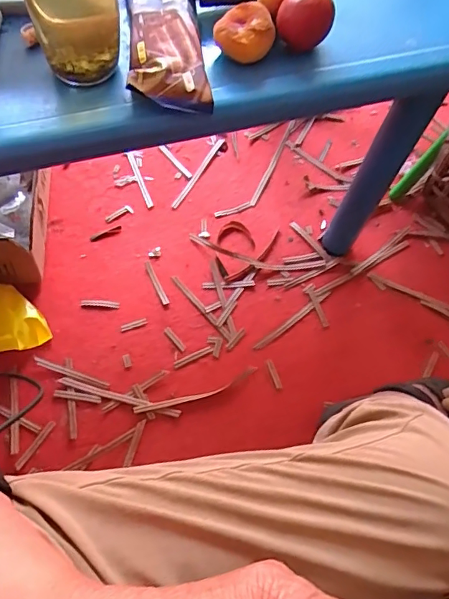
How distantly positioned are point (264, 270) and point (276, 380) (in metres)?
0.214

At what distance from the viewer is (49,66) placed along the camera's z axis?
0.459 meters

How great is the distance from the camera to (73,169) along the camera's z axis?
0.998 m

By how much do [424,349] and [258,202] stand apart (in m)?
0.429

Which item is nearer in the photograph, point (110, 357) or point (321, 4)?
point (321, 4)

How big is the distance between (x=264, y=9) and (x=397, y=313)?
2.062ft

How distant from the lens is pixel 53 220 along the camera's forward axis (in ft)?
3.071

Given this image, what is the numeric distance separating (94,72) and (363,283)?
666 mm

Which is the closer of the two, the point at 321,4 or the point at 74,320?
the point at 321,4

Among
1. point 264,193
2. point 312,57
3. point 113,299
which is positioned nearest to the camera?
point 312,57

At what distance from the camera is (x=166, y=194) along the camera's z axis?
1.001 metres

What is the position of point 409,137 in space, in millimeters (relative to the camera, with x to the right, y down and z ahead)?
(266, -235, 723)

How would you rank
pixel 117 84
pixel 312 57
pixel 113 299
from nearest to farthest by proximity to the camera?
pixel 117 84 < pixel 312 57 < pixel 113 299

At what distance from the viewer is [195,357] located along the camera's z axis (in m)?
0.862

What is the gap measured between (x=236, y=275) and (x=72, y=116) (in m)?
0.535

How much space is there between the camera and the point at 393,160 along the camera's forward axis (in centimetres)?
76.2

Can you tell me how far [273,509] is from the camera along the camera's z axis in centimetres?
32.5

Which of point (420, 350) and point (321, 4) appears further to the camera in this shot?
point (420, 350)

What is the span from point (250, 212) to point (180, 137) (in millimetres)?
547

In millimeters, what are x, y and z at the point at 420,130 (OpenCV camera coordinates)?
(277, -240, 710)

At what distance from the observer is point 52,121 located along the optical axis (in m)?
0.438

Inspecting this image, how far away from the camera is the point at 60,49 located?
446 mm

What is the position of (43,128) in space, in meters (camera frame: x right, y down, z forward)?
(-0.163, -0.154, 0.431)
